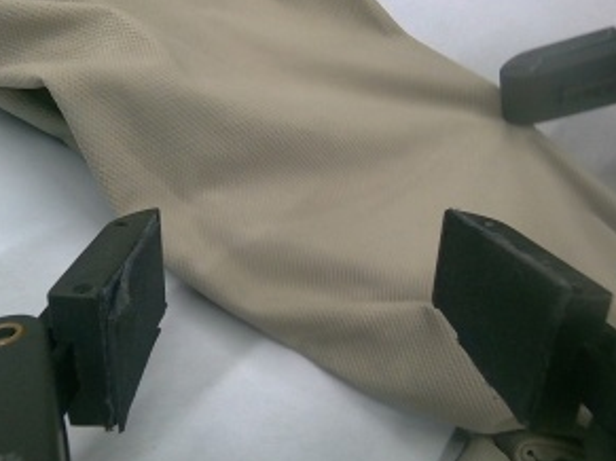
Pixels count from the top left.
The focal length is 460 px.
Looking at the point at 123,280 and the point at 297,341, the camera sits closer to the point at 123,280.
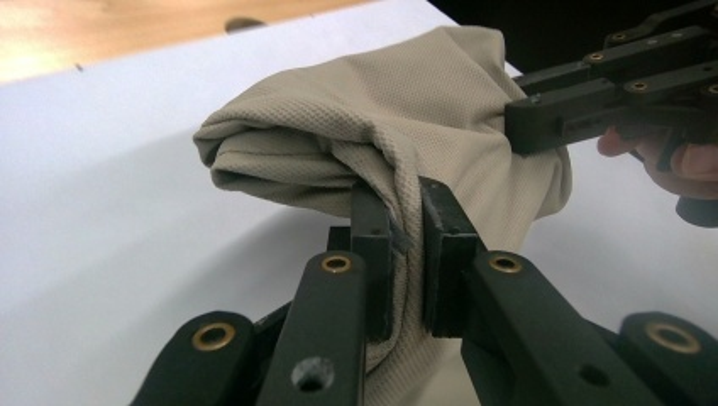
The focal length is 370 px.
Looking at the point at 468,291 and the point at 491,102, the camera sits closer to the point at 468,291.
